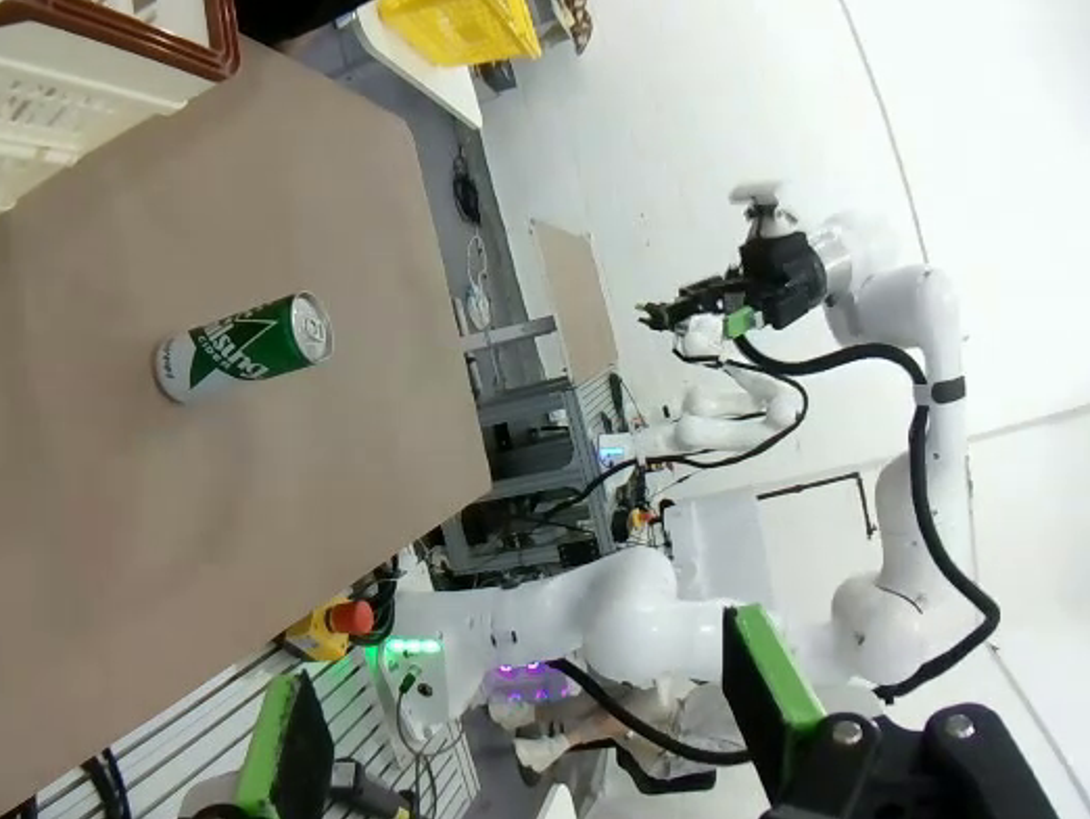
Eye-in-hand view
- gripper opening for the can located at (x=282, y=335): 5 cm
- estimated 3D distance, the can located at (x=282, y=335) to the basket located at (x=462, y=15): 91 cm
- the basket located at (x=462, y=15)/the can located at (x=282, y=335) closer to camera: The can
